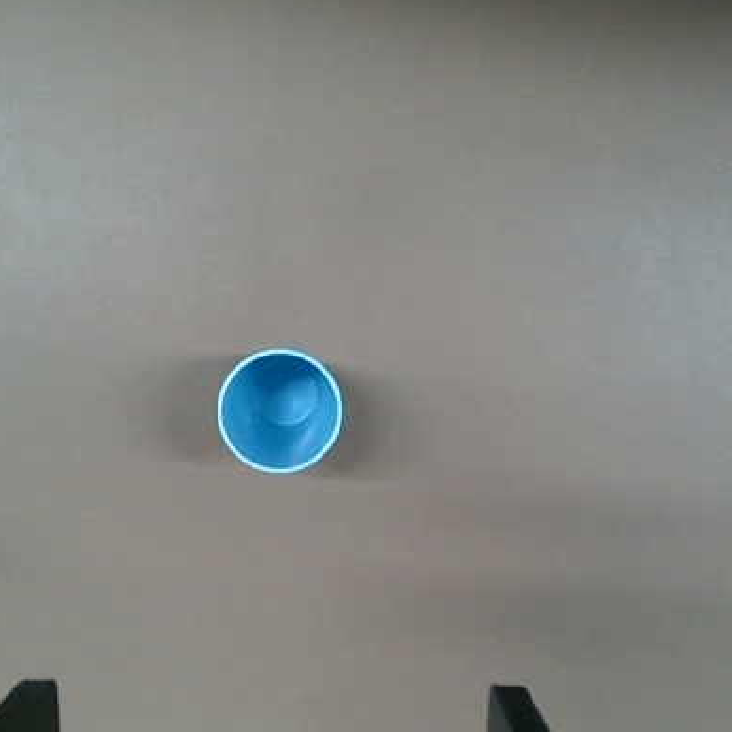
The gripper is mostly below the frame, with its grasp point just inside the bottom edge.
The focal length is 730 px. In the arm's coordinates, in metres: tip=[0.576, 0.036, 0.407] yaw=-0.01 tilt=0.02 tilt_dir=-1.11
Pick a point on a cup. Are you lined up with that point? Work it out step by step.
Cup: pixel (280, 413)
Where the gripper would land: (302, 458)
Gap right in the image ≈ -0.017 m
Gap up in the image ≈ 0.021 m
Image right, in the arm's axes = (cos(yaw), sin(yaw)) = (cos(-0.01), sin(-0.01)) = (1.000, -0.010)
Image up, in the arm's axes = (-sin(yaw), cos(yaw)) = (0.010, 1.000)
Move = gap right * image right + gap up * image up = -0.017 * (1.000, -0.010) + 0.021 * (0.010, 1.000) = (-0.017, 0.021) m
Goal = tip + move = (0.576, 0.036) + (-0.017, 0.021) = (0.559, 0.057) m
Length of the move = sqrt((-0.017)^2 + 0.021^2) = 0.027 m
Lined up (within 0.02 m)? 0.027 >= 0.02, so no
